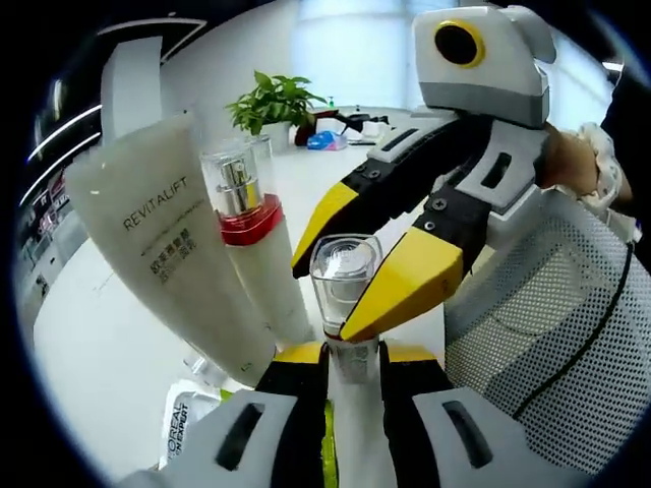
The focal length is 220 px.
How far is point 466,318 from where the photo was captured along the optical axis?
18.6cm

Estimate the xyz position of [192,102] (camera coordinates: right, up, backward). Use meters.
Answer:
(-1.961, 1.883, -1.693)

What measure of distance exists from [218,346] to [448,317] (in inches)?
8.33

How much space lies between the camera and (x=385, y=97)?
157.2 cm

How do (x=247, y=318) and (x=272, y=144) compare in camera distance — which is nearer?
(x=247, y=318)

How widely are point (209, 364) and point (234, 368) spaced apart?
0.235 ft

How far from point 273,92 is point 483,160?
890mm

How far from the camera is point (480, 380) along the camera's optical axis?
13.8 centimetres

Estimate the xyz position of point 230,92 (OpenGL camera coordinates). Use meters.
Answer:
(-1.304, 1.770, -1.645)

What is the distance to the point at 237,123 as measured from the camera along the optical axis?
69.2 cm

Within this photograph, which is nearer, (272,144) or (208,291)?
(208,291)

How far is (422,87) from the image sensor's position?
0.318 feet

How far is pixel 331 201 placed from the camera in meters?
0.102

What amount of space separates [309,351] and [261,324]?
45 mm

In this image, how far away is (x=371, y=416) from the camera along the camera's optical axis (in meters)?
0.127

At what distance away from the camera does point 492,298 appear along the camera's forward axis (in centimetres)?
16.3

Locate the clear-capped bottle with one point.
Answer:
(346, 279)

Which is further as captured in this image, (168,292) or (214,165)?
(214,165)
